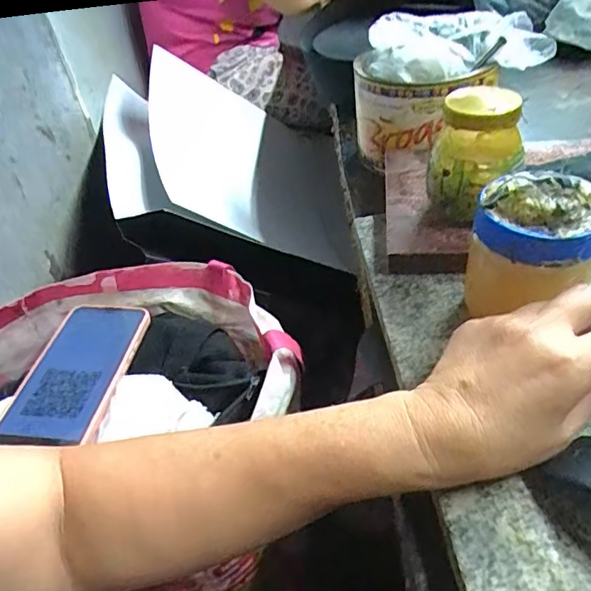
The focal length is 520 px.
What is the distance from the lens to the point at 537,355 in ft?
0.845

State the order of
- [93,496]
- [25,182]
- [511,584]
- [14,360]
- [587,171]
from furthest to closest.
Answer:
1. [25,182]
2. [14,360]
3. [587,171]
4. [93,496]
5. [511,584]

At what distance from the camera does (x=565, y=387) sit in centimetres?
25.4

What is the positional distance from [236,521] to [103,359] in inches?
9.09

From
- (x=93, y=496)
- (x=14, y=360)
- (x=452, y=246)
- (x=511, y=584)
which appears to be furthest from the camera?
(x=14, y=360)

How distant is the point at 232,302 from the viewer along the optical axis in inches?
20.97

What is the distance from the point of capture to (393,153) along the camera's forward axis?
1.791 feet

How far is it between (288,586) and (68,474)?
0.719m

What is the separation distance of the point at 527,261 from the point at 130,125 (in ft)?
3.863

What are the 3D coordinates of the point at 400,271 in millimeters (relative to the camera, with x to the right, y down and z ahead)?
(84, -19, 416)

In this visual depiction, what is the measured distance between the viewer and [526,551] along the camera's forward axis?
25.4 centimetres

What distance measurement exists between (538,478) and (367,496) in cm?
9.3

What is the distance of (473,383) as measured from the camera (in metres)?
0.268

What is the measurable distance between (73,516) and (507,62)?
533 mm

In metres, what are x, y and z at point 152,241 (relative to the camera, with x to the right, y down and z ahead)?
(-0.202, -0.077, 0.738)

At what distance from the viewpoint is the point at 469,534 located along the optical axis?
26.3cm

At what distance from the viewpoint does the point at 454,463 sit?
10.19 inches

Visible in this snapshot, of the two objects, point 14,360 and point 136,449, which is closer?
point 136,449

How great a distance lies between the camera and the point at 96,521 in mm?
273

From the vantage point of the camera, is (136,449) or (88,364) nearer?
(136,449)

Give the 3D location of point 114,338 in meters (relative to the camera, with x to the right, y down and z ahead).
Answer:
(-0.165, 0.039, 0.478)

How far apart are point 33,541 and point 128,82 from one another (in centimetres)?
128.3

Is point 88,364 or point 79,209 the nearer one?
point 88,364
